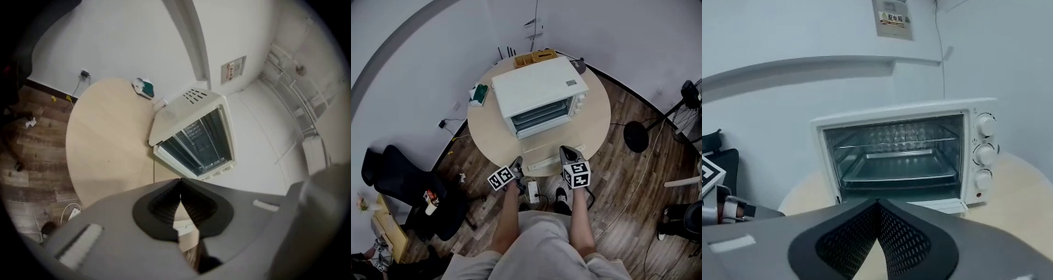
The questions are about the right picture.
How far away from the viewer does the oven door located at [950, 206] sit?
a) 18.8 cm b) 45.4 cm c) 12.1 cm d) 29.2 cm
d
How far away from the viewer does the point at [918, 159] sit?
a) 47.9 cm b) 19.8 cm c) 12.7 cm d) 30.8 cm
a
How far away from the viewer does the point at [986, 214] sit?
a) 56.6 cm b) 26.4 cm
b
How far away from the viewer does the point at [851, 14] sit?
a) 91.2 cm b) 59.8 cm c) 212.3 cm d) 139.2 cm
a
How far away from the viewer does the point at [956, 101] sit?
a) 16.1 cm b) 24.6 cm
b
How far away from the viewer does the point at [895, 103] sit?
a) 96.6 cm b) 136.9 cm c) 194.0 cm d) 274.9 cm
b
